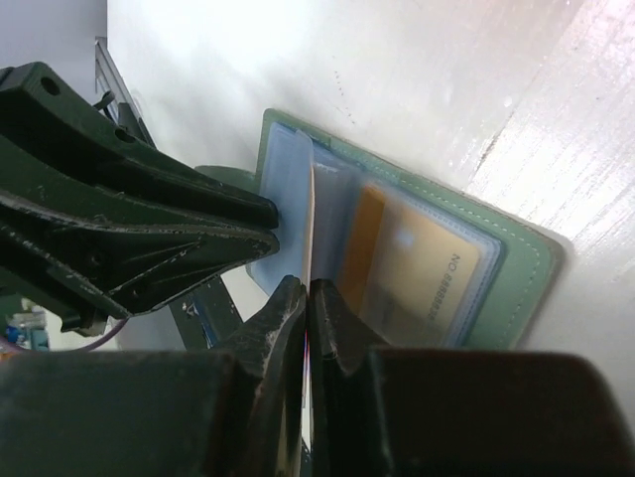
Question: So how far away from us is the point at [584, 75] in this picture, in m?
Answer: 0.094 meters

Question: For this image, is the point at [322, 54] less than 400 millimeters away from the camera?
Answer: Yes

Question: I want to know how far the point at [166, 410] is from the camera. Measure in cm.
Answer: 3.0 centimeters

